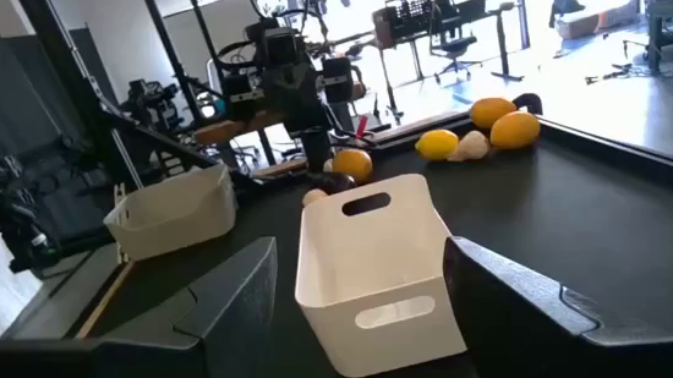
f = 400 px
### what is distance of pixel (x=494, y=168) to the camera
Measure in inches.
Close to 23.0 inches.

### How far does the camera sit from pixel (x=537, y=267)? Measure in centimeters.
It's 37.1 centimeters away.

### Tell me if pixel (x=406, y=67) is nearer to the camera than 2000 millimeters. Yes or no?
No.

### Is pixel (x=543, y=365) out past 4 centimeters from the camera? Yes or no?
Yes.

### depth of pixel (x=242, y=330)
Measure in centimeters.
The camera is 7.6 centimeters from pixel (x=242, y=330).

